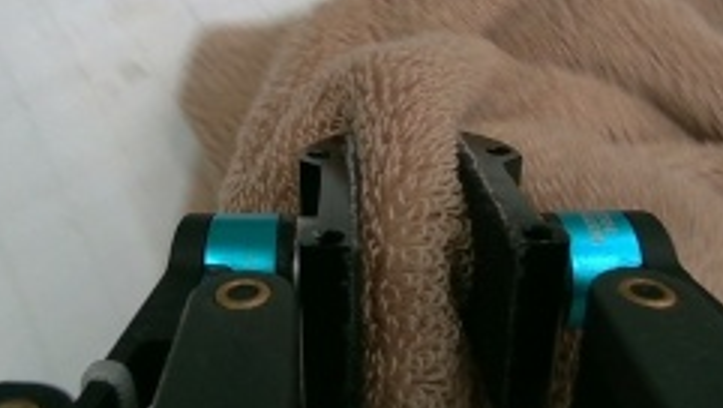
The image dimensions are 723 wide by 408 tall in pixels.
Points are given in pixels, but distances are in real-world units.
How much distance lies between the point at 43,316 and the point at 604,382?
0.176 meters

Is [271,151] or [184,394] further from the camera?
[271,151]

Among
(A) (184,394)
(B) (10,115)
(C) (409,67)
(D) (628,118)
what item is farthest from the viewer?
(B) (10,115)

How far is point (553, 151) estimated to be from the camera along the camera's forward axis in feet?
0.531

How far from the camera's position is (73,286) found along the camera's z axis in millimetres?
200

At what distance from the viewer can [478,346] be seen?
0.313 feet

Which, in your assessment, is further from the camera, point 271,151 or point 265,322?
point 271,151

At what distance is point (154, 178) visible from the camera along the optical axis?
0.711 feet

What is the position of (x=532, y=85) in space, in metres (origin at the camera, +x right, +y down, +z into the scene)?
(0.049, -0.034, 0.189)

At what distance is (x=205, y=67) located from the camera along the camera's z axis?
23.0cm

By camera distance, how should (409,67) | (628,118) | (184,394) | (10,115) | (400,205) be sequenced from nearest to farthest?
(184,394) → (400,205) → (409,67) → (628,118) → (10,115)

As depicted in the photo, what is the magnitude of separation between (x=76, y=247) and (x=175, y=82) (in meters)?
0.070

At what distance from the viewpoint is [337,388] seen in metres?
0.084

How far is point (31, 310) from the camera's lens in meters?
0.196

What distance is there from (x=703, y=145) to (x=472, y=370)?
0.438ft

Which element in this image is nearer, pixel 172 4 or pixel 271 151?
pixel 271 151

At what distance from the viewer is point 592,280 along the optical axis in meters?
0.074

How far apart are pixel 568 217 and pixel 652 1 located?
0.148 metres

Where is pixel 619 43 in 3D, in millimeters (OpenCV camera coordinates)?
(79, -49, 200)

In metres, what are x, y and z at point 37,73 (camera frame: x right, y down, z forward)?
(-0.123, -0.050, 0.240)

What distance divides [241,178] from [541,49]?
109 mm

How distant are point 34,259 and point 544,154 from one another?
0.518 feet

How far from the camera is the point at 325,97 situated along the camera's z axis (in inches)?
5.21
